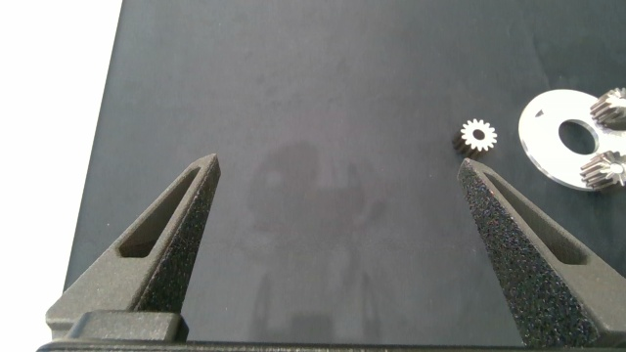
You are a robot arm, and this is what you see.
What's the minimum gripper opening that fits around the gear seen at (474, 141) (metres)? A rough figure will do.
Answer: Roughly 0.04 metres.
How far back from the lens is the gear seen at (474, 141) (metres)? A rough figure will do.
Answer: 0.37 metres or so.
